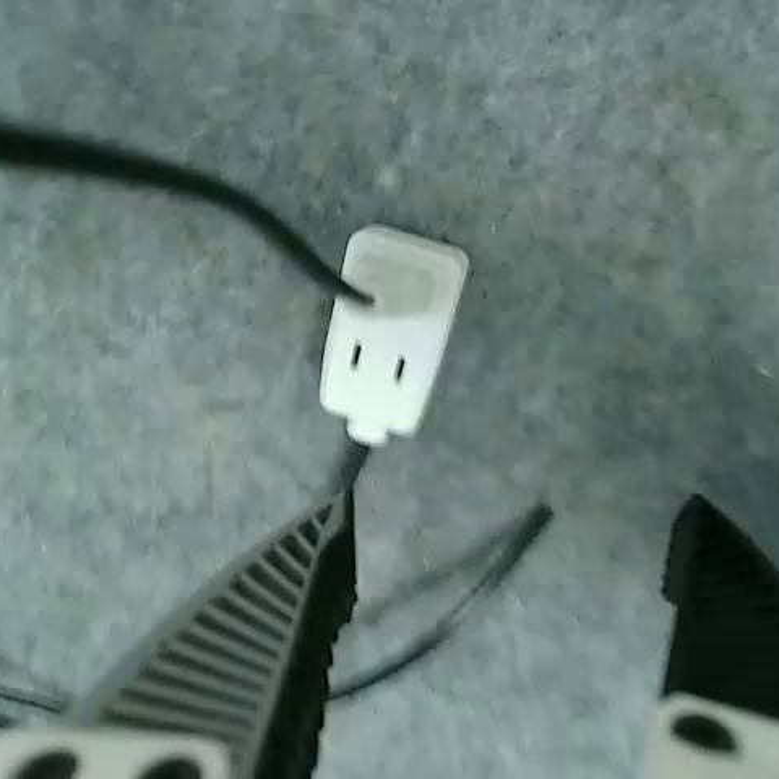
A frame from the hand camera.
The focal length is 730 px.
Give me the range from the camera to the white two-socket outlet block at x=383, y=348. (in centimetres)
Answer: About 19.2 centimetres.
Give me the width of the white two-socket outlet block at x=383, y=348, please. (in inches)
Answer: About 1.2 inches.
